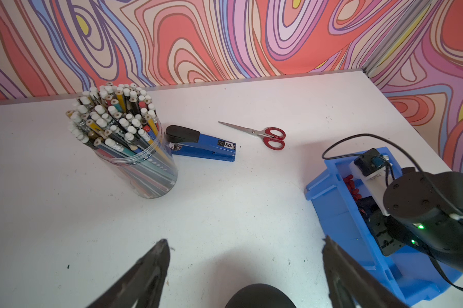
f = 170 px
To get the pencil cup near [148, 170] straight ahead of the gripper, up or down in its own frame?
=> Move down.
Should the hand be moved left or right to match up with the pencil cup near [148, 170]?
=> Looks like left.
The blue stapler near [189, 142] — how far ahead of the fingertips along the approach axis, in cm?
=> Approximately 26.1 centimeters.
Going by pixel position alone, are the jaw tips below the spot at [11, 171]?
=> Yep.
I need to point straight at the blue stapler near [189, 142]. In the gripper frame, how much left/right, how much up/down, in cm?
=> You'd move 11.2 centimeters left and 5.7 centimeters down.
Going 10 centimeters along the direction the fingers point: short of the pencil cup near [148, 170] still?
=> Yep.
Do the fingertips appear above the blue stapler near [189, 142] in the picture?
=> Nope.
